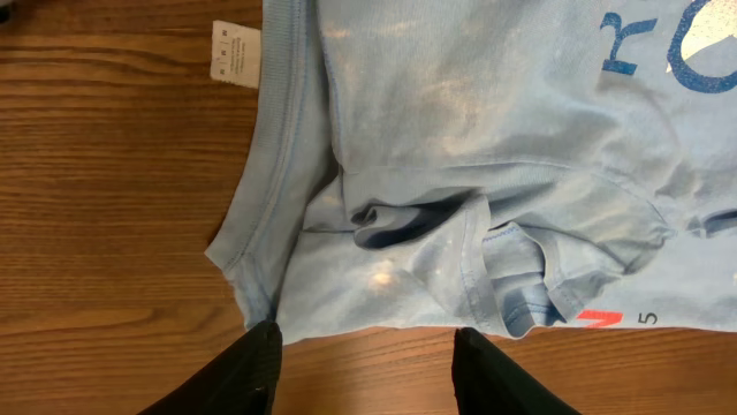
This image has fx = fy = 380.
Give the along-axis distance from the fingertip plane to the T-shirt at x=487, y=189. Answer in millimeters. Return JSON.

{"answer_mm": 116}

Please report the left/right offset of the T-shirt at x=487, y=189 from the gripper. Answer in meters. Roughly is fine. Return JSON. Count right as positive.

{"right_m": 0.06}

